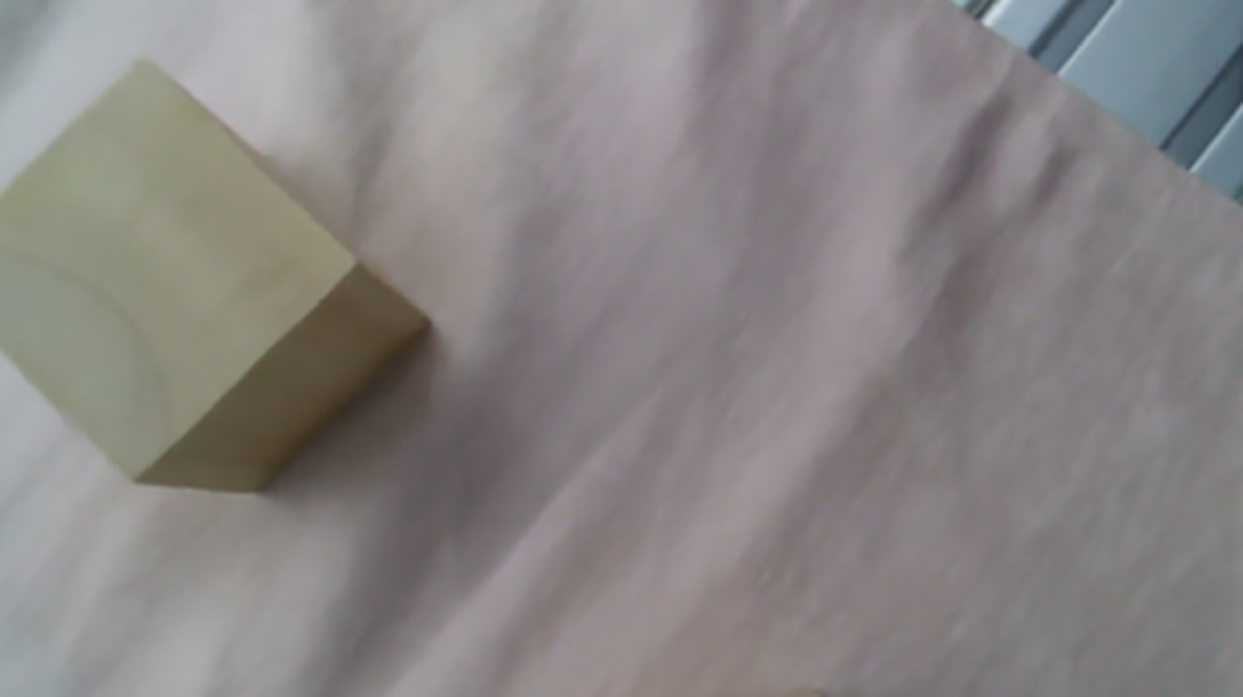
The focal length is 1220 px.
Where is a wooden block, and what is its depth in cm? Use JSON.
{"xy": [179, 306], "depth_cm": 23.3}
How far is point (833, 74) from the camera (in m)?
0.296
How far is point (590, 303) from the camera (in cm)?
29.4
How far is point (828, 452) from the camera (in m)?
0.292
